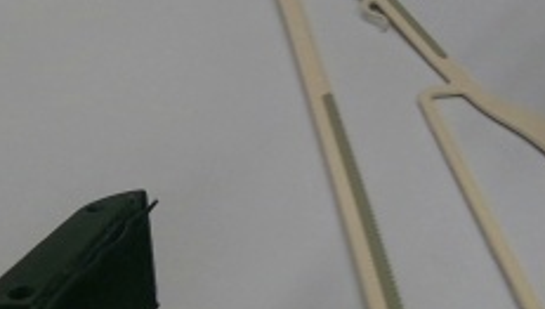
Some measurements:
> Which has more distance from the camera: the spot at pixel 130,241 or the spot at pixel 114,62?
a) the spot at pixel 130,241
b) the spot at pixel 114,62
b) the spot at pixel 114,62
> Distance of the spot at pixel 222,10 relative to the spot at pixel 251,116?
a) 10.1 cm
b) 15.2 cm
a) 10.1 cm
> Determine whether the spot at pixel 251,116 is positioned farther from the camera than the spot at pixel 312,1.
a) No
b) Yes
a) No
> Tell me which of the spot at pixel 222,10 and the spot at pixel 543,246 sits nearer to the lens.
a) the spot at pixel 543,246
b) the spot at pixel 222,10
a) the spot at pixel 543,246
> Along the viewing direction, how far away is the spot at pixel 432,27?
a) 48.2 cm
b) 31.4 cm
b) 31.4 cm
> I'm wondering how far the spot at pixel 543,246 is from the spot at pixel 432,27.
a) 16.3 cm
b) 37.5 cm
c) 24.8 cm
a) 16.3 cm
